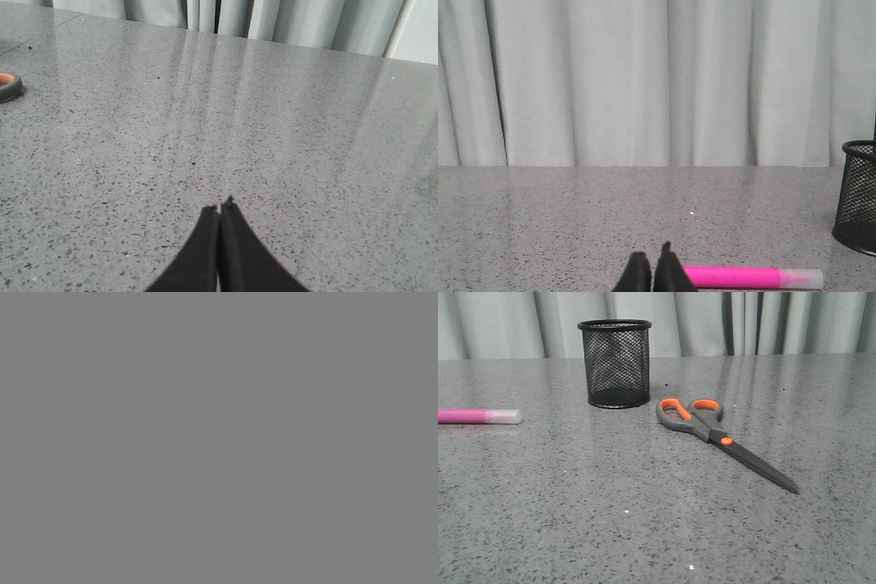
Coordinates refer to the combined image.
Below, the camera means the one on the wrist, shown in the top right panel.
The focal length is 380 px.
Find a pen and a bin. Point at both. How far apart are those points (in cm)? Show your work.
Pen: at (749, 277), depth ≈ 30.4 cm
Bin: at (871, 196), depth ≈ 35.9 cm
Offset across the image ≈ 14.1 cm
Depth offset = 35.9 - 30.4 = 5.5 cm
Total distance = √(offset across the image² + depth offset²) = √(14.1² + 5.5²) = 15.1 cm
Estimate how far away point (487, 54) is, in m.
0.556
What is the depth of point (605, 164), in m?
0.654
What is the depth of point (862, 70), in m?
0.667
